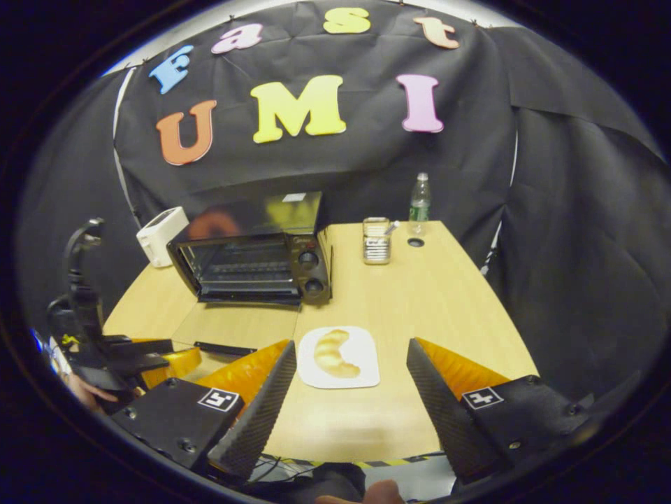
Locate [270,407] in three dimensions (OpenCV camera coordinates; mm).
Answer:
(-33, 85, 80)

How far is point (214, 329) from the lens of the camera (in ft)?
1.458

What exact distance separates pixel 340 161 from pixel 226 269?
1.900 feet

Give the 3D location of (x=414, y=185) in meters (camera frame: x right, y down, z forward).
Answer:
(0.306, -0.297, 0.809)

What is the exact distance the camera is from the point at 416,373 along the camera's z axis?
0.112 metres

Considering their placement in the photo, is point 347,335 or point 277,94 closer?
point 347,335

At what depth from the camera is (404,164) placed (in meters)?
0.765

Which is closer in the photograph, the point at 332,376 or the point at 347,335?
the point at 332,376

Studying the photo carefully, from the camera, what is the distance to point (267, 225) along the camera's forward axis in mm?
421

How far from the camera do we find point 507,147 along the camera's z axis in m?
0.641

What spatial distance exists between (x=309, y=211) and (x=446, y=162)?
64.5 cm

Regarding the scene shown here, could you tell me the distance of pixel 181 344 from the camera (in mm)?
395

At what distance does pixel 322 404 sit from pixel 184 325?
0.410m

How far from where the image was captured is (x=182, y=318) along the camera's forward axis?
1.538ft

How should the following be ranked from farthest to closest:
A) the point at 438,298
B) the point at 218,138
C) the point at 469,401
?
the point at 218,138 > the point at 438,298 > the point at 469,401

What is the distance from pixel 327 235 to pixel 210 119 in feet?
2.452

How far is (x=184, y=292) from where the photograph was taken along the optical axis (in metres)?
0.552

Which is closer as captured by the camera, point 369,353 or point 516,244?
point 369,353

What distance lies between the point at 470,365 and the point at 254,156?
0.918 metres

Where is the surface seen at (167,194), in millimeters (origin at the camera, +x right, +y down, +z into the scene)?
(-757, -296, 755)

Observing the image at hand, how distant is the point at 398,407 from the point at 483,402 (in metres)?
0.300

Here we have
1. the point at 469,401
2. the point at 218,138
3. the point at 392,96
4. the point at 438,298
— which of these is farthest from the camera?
the point at 218,138

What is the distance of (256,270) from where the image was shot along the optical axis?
0.521m
